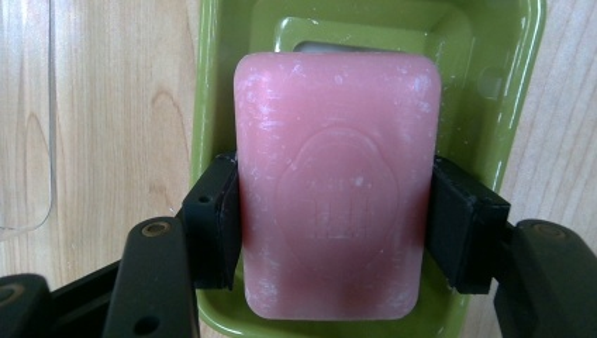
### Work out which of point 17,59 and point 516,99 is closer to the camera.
point 516,99

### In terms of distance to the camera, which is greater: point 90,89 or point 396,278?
point 90,89

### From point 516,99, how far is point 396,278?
approx. 0.057 m

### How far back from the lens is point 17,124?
approx. 0.142 m

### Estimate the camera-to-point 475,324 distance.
approx. 0.131 m

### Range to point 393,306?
approx. 0.081 m

